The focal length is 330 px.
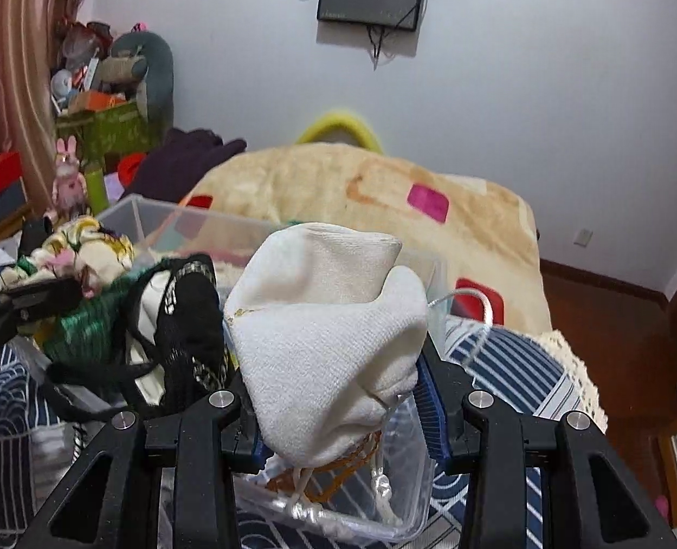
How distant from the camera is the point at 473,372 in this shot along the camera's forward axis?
19.2cm

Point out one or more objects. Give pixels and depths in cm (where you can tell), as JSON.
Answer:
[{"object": "pouch", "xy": [324, 329], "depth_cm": 8.5}, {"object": "glossy white cord", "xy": [488, 309]}]

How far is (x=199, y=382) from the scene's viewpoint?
0.107m

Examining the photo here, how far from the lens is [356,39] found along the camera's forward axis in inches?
43.73

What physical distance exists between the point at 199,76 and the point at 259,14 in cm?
42.8

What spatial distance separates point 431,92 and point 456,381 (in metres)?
1.373

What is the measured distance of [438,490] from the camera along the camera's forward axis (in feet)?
0.458

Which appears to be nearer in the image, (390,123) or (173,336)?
(173,336)

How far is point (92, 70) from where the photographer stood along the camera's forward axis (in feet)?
3.588

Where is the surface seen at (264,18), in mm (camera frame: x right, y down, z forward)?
(-331, -1097, 1113)

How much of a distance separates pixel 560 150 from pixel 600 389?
1.021 m

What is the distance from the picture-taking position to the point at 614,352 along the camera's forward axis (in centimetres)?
111.7

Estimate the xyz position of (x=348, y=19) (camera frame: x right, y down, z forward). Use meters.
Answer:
(0.034, -0.966, 1.008)

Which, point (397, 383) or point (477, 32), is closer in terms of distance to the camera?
point (397, 383)

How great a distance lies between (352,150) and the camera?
716mm

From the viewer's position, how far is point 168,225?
24.4cm

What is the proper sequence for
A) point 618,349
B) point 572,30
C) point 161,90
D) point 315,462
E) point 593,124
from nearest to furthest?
point 315,462 < point 572,30 < point 593,124 < point 618,349 < point 161,90

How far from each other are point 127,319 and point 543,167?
1.551 metres
